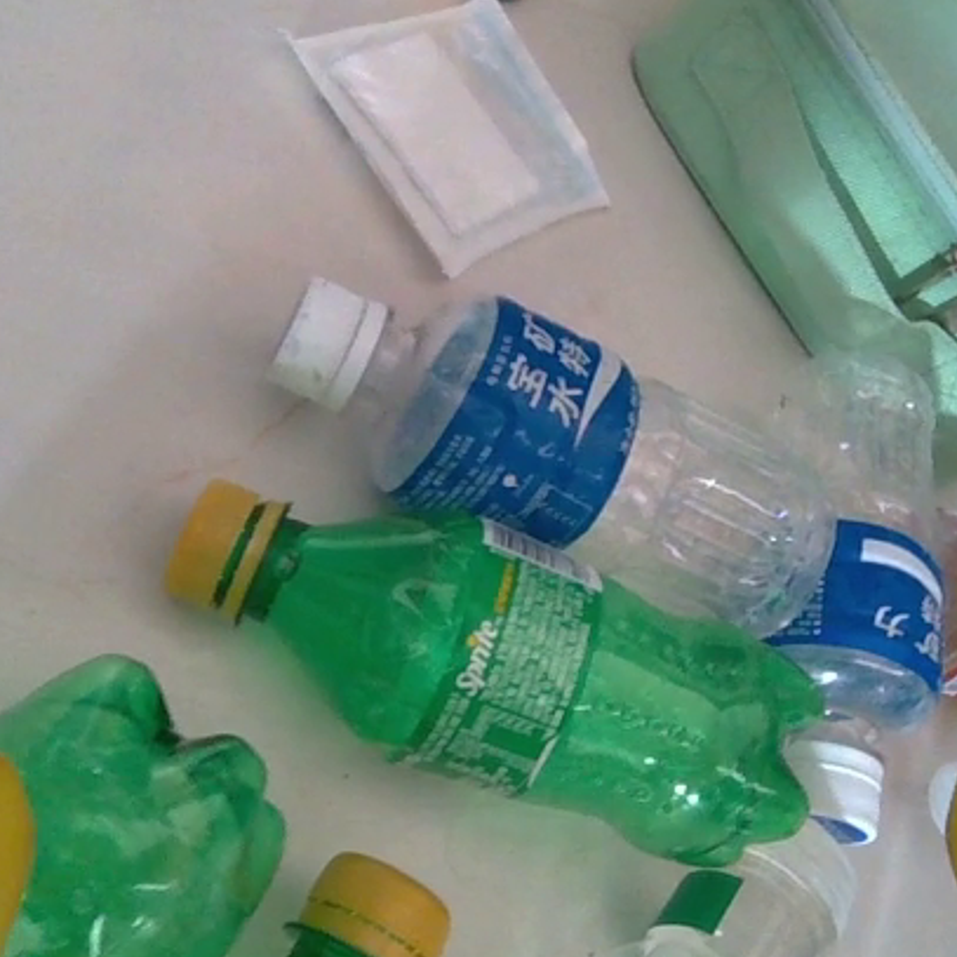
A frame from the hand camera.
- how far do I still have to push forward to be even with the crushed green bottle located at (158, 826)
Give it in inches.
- 1.8 in.
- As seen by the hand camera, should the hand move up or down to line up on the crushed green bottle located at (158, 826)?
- Down.
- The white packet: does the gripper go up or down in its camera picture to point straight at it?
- Up.
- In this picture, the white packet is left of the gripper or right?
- Left.
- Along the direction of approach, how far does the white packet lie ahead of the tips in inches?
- 11.4 in.
